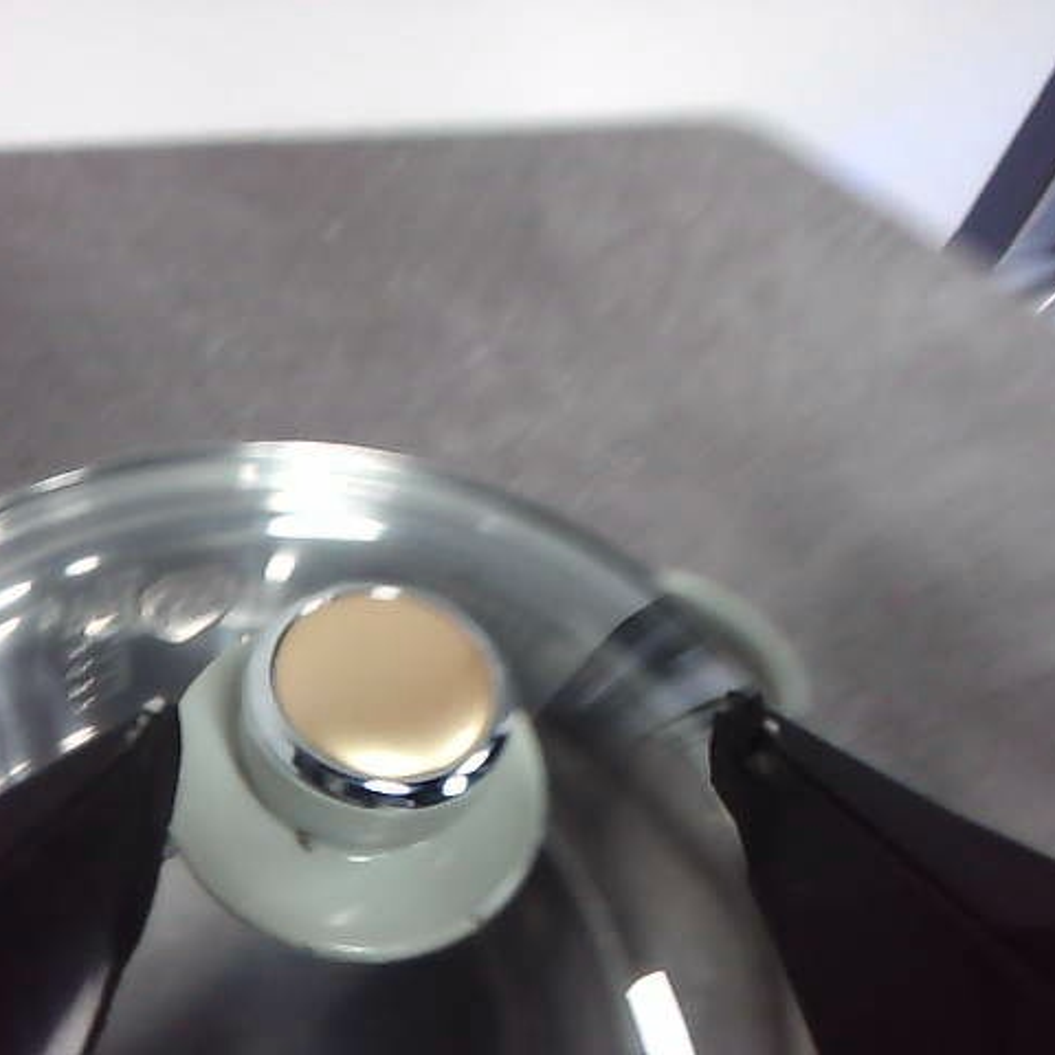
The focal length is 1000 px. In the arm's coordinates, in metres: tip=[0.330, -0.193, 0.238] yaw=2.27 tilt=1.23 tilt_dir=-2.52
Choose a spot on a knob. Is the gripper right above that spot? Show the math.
Knob: pixel (381, 728)
Where the gripper would land: (384, 926)
Offset right in the image ≈ -0.006 m
Offset up in the image ≈ 0.019 m
Image right, in the arm's axes = (cos(yaw), sin(yaw)) = (cos(2.27), sin(2.27)) = (-0.644, 0.765)
Image up, in the arm's axes = (-sin(yaw), cos(yaw)) = (-0.765, -0.644)
Move = offset right × image right + offset up × image up = -0.006 × (-0.644, 0.765) + 0.019 × (-0.765, -0.644) = (-0.011, -0.017) m
New position = tip + move = (0.330, -0.193) + (-0.011, -0.017) = (0.319, -0.210) m
Length of the move = √((-0.011)² + (-0.017)²) = 0.02025 m
Lined up (within 0.02 m)? 0.02025 ≥ 0.02, so no
